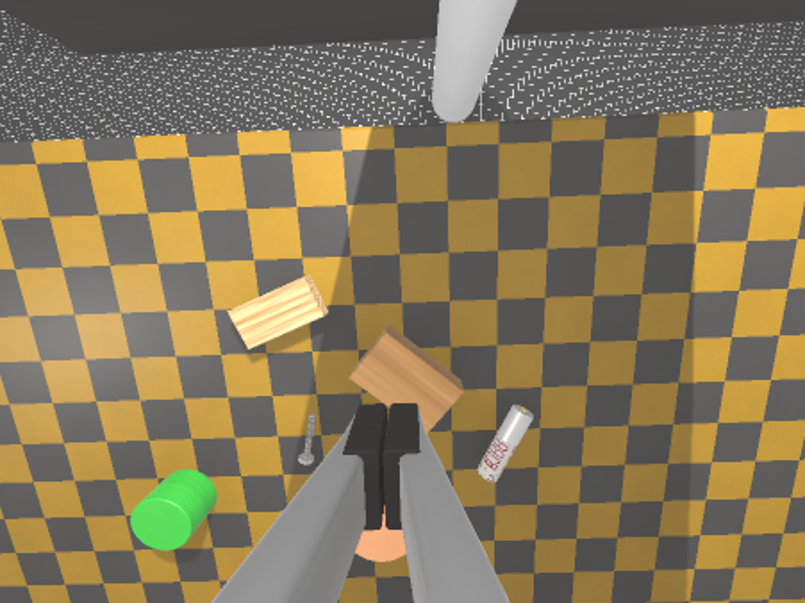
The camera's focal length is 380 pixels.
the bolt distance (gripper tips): 0.122 m.
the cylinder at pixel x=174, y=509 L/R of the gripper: Left.
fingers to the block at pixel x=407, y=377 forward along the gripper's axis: 0.072 m.
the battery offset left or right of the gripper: Right: 0.066 m.
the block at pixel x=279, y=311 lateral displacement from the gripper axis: Left: 0.066 m.
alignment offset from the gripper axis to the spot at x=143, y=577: Left: 0.187 m, down: 0.164 m.
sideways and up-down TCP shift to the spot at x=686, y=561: Right: 0.203 m, down: 0.147 m.
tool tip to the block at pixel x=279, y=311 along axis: 0.080 m.
